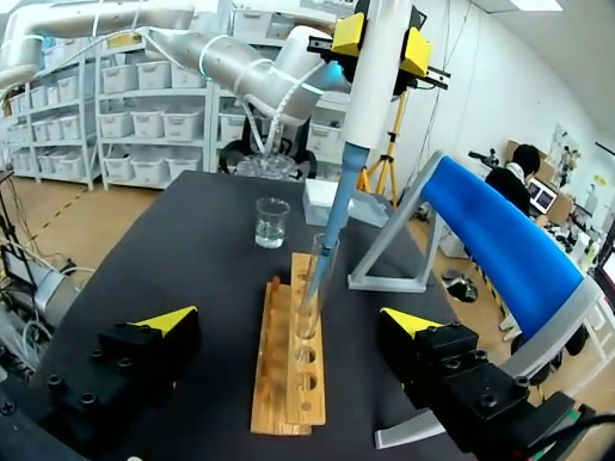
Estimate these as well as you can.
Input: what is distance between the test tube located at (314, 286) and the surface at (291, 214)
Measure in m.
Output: Straight line: 0.424 meters.
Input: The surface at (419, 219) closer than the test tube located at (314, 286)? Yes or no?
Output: no
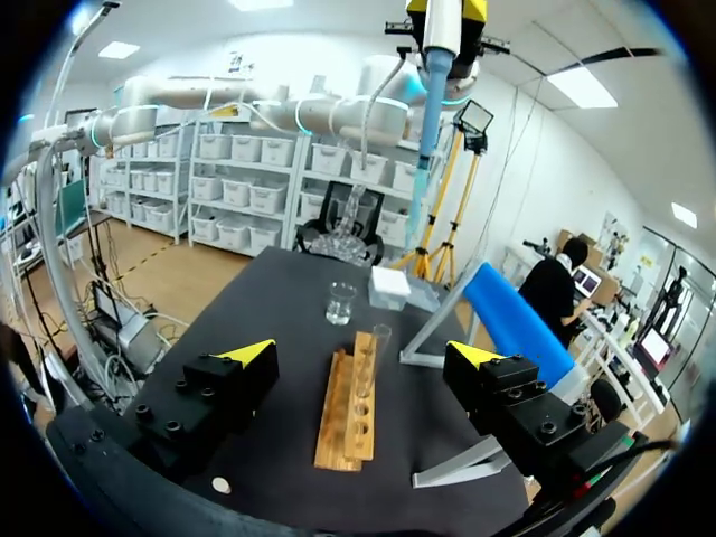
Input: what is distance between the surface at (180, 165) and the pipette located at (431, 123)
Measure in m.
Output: Straight line: 2.720 meters.
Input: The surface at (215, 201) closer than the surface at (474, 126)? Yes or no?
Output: no
